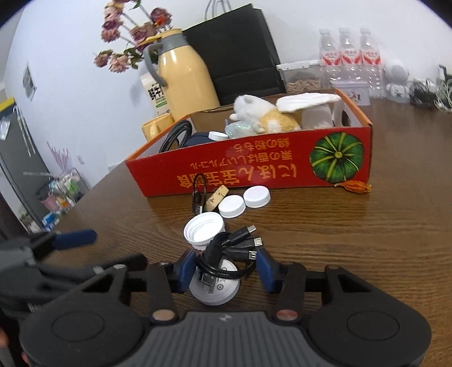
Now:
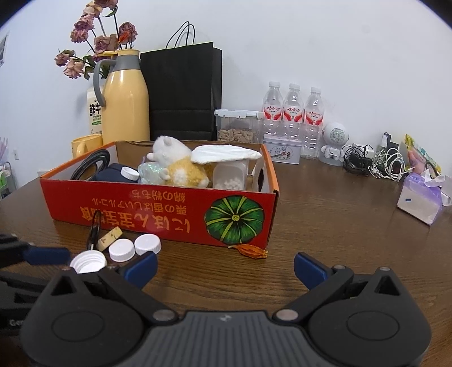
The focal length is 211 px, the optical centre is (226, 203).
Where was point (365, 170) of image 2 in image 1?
[431, 105]
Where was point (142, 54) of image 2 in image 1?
[184, 31]
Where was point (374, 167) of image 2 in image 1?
[439, 101]
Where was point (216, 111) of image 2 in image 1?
[278, 67]
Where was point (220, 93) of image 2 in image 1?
[275, 49]
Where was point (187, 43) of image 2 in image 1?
[225, 10]
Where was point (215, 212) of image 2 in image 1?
[319, 152]
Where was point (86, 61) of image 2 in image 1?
[129, 54]
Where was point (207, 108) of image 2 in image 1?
[268, 65]
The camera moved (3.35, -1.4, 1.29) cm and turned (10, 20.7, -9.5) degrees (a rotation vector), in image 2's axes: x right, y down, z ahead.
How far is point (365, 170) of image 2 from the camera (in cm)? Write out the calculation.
Same point in image 1: (431, 105)
Lens distortion: too large to triangulate
Depth ≈ 52.1 cm
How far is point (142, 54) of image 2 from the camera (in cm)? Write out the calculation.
Same point in image 1: (184, 31)
Lens distortion: too large to triangulate
Depth ≈ 50.0 cm
